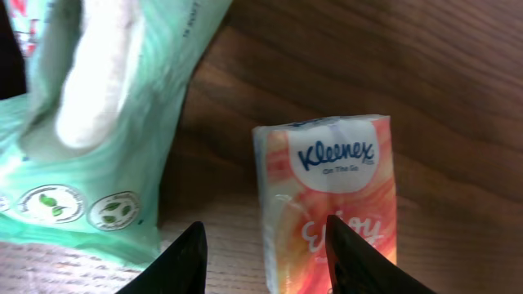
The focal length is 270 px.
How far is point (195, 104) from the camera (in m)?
0.110
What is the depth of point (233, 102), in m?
0.114
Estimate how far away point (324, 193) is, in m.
0.093
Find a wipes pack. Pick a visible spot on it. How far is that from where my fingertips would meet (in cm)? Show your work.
Where the fingertips would meet: at (258, 243), depth ~ 9.5 cm
Wipes pack: at (324, 158), depth ~ 9.2 cm
Forward = object depth - fingertip depth = 9.2 - 9.5 = -0.3 cm
Right of the fingertips ~ 2.3 cm
Down from the fingertips ~ -3.1 cm
Total distance = sqrt(forward**2 + right**2 + down**2) = sqrt((-0.3)**2 + 2.3**2 + (-3.1)**2) = 3.9 cm
